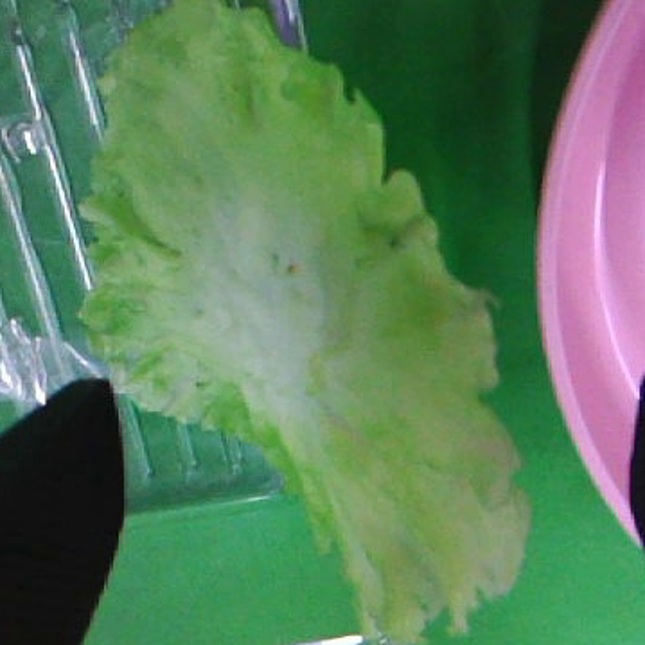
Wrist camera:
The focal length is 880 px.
Prompt: aim check on the lettuce, tolerance 30 mm
True or false?
Response: True

Prompt: How far should I advance the hand so its fingertips are level with the lettuce, in mm?
Response: 39 mm

